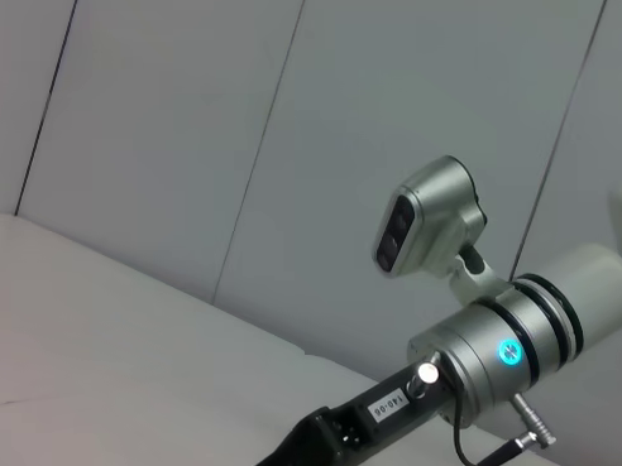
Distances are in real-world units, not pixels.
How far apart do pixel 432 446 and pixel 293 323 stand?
33.5 cm

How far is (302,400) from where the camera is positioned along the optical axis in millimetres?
796

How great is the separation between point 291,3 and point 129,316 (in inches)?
19.54

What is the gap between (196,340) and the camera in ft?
2.939

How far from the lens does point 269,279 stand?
1.087 m

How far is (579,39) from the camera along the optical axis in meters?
0.911

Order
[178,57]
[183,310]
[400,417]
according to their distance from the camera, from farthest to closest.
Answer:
[178,57]
[183,310]
[400,417]

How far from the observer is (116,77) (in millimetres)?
1219

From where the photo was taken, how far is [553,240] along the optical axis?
0.916m

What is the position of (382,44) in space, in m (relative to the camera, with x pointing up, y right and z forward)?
(0.252, 0.095, 1.025)

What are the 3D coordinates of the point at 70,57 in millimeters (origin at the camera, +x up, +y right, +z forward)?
(284, -388, 1254)

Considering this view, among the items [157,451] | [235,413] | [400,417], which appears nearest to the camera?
[400,417]

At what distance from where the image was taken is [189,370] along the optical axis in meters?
0.784

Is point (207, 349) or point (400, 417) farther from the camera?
point (207, 349)

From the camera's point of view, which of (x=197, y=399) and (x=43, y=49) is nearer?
(x=197, y=399)

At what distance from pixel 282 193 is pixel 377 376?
285 millimetres

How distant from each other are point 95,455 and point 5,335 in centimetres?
23.0

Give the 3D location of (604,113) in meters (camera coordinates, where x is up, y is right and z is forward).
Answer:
(0.140, 0.343, 0.895)

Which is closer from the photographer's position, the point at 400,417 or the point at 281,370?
the point at 400,417

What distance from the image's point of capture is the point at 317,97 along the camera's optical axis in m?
1.065

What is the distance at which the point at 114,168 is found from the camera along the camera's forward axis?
1215mm

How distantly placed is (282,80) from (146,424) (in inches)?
23.92

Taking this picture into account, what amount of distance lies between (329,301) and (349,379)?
146mm
